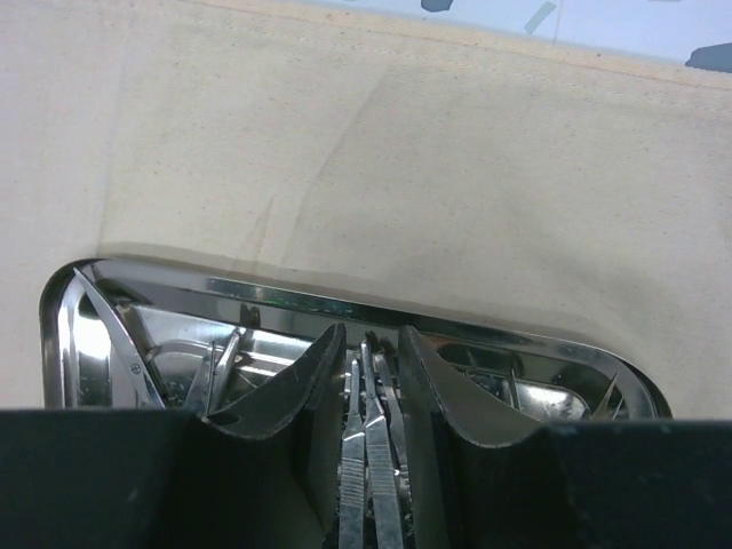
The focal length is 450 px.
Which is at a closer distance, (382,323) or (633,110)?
(633,110)

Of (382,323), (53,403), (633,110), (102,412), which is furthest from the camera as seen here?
(53,403)

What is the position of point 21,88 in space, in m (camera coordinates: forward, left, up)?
(0.179, 0.142, 0.078)

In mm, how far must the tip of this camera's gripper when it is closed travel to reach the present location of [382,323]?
18

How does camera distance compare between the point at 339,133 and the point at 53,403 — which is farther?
the point at 53,403

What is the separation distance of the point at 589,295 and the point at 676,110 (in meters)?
0.062

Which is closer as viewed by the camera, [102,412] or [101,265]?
[102,412]

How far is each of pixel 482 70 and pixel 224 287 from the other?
12.0 cm

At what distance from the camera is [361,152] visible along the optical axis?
6.17 inches

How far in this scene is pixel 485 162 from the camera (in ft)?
0.490

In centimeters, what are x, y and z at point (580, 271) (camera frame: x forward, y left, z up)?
(15.0, -6.9, 0.3)

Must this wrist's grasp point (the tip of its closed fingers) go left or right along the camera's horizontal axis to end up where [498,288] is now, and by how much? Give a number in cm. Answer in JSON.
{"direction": "right", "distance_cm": 4.4}

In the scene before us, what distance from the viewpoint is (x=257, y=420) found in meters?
0.072

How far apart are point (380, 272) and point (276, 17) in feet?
0.312

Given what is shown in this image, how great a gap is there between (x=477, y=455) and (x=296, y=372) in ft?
0.207

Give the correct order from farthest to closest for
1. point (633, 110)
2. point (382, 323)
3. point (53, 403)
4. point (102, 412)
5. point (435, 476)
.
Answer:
point (53, 403)
point (382, 323)
point (633, 110)
point (435, 476)
point (102, 412)

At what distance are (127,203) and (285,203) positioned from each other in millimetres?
68

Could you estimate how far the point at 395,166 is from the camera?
155 mm

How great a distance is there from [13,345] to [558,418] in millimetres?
240

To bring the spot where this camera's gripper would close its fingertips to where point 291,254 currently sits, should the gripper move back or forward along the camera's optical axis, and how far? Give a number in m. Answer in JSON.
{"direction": "forward", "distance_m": 0.020}

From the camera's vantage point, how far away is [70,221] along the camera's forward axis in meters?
0.187

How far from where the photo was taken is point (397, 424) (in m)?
0.175

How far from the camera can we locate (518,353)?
15.3 centimetres

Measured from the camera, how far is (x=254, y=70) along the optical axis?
158 mm

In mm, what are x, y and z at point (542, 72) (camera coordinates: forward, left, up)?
(140, -53, 66)

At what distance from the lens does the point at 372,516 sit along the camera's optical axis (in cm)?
18.3

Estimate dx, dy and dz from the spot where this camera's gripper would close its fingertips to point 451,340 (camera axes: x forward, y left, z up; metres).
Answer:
(0.008, -0.028, -0.003)
